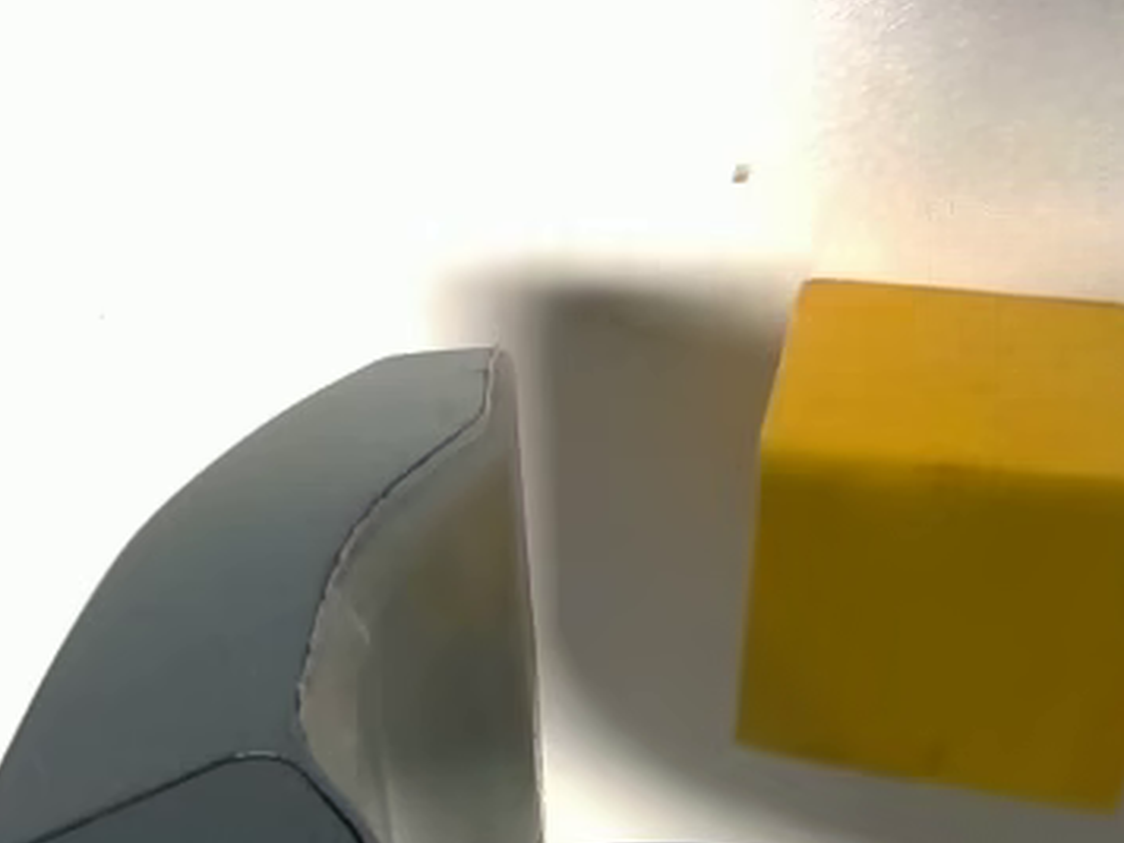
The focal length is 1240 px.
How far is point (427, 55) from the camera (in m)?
0.15
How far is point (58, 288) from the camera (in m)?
0.18
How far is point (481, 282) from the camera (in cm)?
16.0
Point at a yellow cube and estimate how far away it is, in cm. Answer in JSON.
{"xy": [977, 538], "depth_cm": 11.4}
